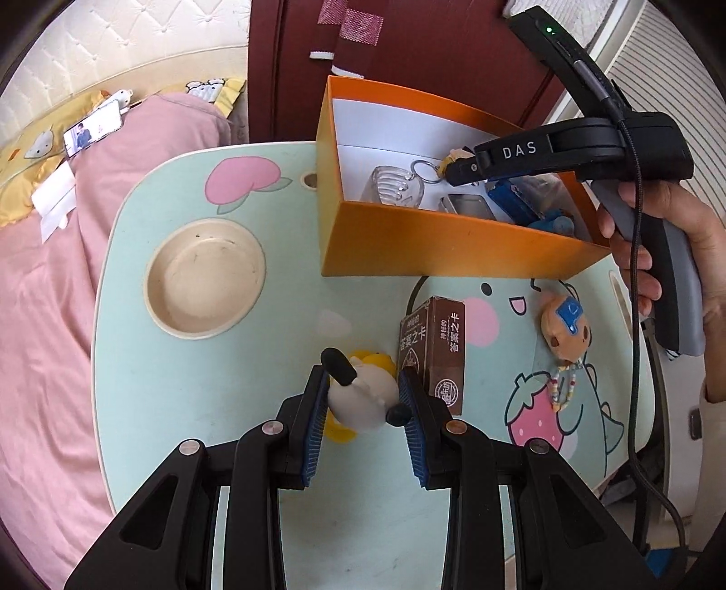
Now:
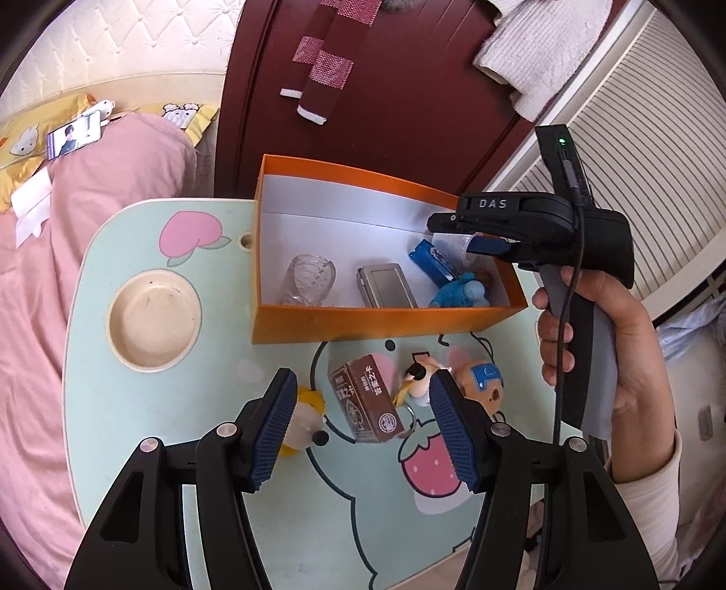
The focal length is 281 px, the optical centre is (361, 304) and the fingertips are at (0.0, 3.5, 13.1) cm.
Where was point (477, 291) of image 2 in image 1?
[567, 226]
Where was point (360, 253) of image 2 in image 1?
[439, 184]
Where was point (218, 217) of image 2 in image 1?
[274, 159]
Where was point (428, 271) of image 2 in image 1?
[509, 210]
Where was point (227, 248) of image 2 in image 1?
[289, 189]
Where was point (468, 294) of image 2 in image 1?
[558, 229]
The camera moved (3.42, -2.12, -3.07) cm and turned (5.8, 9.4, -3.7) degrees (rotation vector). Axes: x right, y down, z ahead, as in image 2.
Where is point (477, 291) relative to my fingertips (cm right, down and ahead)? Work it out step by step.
In image 1: (567, 226)
Lens distortion: too large to triangulate
Depth by eye: about 22.6 cm
Right of the camera: about 9.9 cm
Down from the camera: about -1.2 cm
From the fingertips = (right, down, depth) - fingertips = (9.9, -1.2, 22.6) - (0.0, 3.5, 13.1) = (9.9, -4.7, 9.5) cm
Between the fingers? no
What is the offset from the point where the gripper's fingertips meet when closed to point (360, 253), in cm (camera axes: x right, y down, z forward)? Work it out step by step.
In image 1: (439, 184)
Lens distortion: too large to triangulate
Depth by eye: about 26.1 cm
Right of the camera = (x - centre x) * depth / focal length = (360 - 361) * 26.1 / 281 = -0.1 cm
Down from the camera = (y - centre y) * depth / focal length = (253 - 304) * 26.1 / 281 = -4.7 cm
From the fingertips = (right, down, depth) - fingertips = (-0.1, -4.7, 26.1) - (0.0, 3.5, 13.1) = (-0.1, -8.2, 13.0) cm
Between the fingers? no
